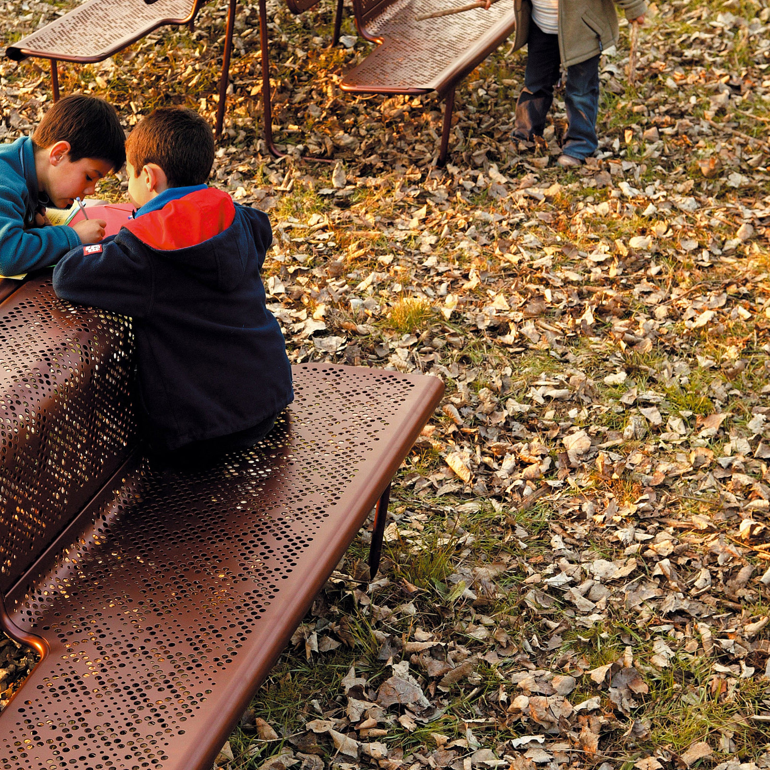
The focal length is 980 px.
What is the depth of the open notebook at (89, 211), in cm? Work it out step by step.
Endpoints: (45, 210), (133, 217)
Actual size ≈ 31.7 cm
Apparent size = √((133 − 45)² + (217 − 210)²) = 88 px
Depth = focal length × actual size ÷ apparent size = 980 × 31.7 ÷ 88 = 353.0 cm
